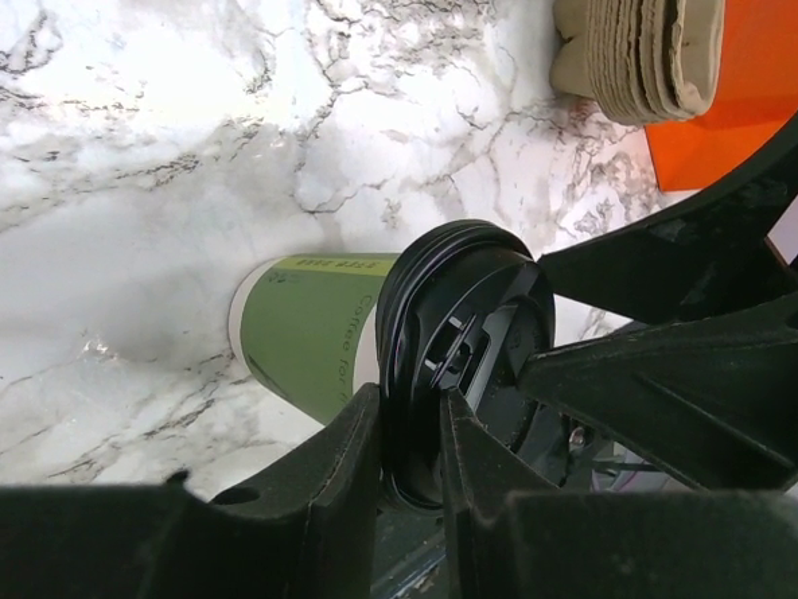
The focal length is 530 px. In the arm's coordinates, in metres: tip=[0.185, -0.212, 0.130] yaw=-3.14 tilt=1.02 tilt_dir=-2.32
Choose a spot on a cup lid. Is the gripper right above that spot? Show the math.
Cup lid: at (458, 338)
Where the gripper would land: (309, 365)
Error right in the image ~ 0.006 m
Error up in the image ~ 0.017 m
Image right, in the arm's axes = (cos(yaw), sin(yaw)) = (cos(-3.14), sin(-3.14)) = (-1.000, -0.002)
Image up, in the arm's axes = (-sin(yaw), cos(yaw)) = (0.002, -1.000)
Move = error right * image right + error up * image up = 0.006 * (-1.000, -0.002) + 0.017 * (0.002, -1.000) = (-0.006, -0.017) m
Target = tip + move = (0.185, -0.212) + (-0.006, -0.017) = (0.179, -0.229) m
Distance to move = sqrt((-0.006)**2 + (-0.017)**2) = 0.018 m
Lined up (within 0.02 m)? 0.018 < 0.02, so yes
